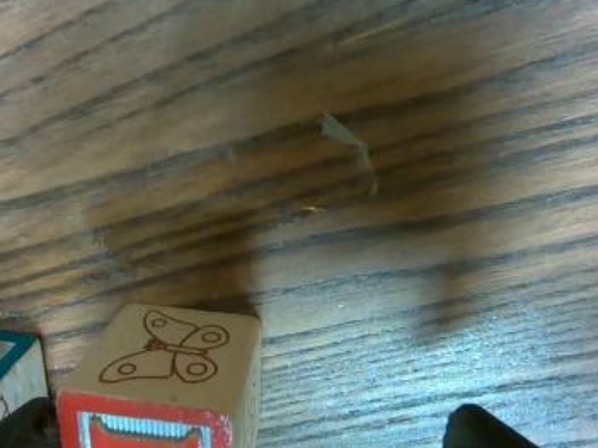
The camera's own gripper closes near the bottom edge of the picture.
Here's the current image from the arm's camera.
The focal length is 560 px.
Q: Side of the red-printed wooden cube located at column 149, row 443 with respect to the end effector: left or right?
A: left
